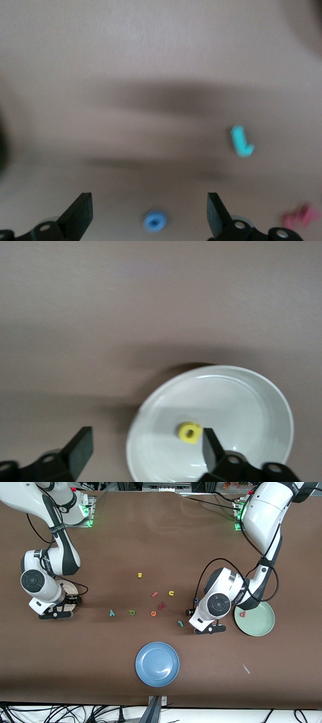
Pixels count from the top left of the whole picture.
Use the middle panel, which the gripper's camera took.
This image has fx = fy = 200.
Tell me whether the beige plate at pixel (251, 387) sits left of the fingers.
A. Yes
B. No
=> B. No
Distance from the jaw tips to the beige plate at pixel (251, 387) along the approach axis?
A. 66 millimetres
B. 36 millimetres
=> A. 66 millimetres
